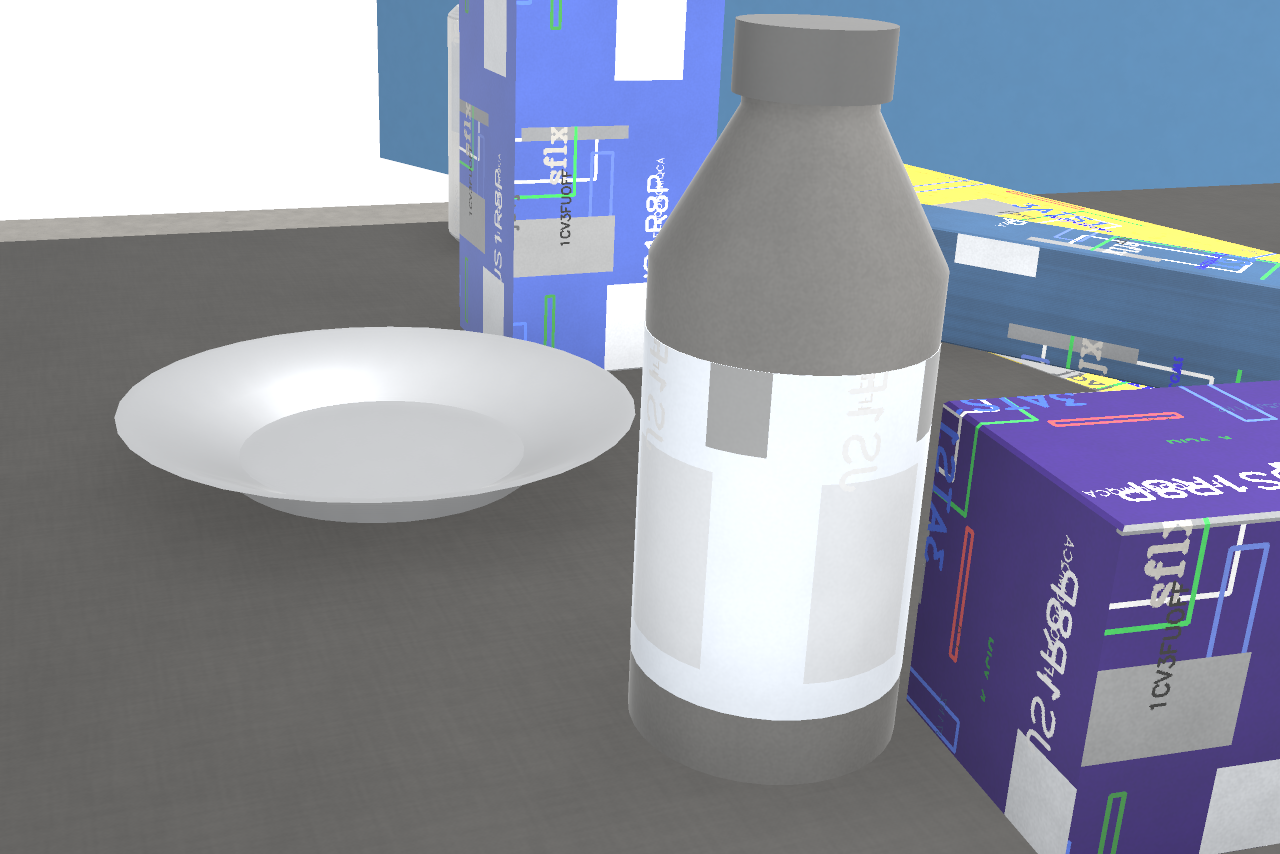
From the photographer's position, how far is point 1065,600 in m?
0.255

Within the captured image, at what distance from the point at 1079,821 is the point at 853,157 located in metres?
0.126

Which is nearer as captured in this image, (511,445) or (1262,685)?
(1262,685)

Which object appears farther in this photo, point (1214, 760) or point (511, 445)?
point (511, 445)

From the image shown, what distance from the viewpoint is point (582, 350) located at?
20.35 inches

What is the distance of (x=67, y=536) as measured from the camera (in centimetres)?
37.9

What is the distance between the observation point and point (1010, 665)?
274 mm

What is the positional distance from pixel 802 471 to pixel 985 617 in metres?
0.052

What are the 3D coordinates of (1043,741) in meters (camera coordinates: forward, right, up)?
(0.265, 0.074, -0.058)

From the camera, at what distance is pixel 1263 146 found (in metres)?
3.482

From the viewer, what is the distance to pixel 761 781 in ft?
0.943

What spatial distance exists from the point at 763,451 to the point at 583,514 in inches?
5.89

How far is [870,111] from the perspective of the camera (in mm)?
261

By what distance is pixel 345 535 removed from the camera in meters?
0.387

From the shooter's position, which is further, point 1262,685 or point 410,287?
point 410,287

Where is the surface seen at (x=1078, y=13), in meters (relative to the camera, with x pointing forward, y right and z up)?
(3.721, 1.133, 1.069)

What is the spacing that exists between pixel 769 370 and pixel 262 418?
24.0 centimetres
